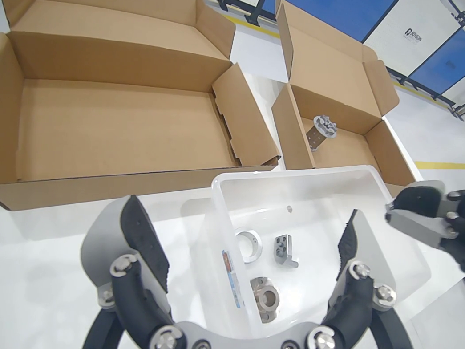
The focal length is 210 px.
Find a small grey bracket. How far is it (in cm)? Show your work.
Pixel: (283, 242)
Edges: (279, 235), (288, 266)
Size in pixels = sqrt((288 - 279)^2 + (266 - 235)^2) = 32 px
True size: about 4.5 cm
Distance = focal length * true size / size in pixels = 210 * 4.5 / 32 = 29.5 cm
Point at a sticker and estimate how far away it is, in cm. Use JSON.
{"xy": [236, 288], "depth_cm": 19.8}
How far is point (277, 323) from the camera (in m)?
0.281
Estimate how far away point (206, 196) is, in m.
0.321
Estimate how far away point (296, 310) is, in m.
0.300
